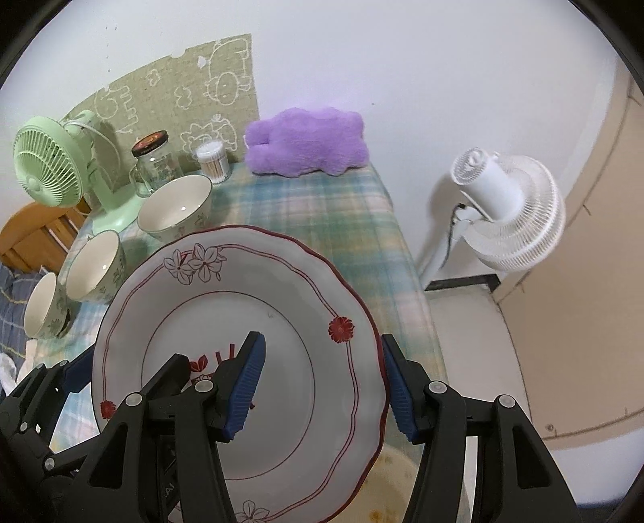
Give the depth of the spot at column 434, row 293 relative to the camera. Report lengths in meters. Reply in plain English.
Relative to the camera, the spot at column 434, row 293 sits at a depth of 1.111 m.
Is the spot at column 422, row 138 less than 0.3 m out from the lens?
No.
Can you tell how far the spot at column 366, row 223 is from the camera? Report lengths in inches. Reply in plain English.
The spot at column 366, row 223 is at a depth of 14.2 in.
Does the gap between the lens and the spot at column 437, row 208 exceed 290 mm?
Yes.
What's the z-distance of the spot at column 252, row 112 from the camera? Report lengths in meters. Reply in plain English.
The range from the camera to the spot at column 252, row 112 is 0.394 m.
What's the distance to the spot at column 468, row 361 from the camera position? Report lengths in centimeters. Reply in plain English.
The camera sees the spot at column 468, row 361 at a depth of 91.5 cm.
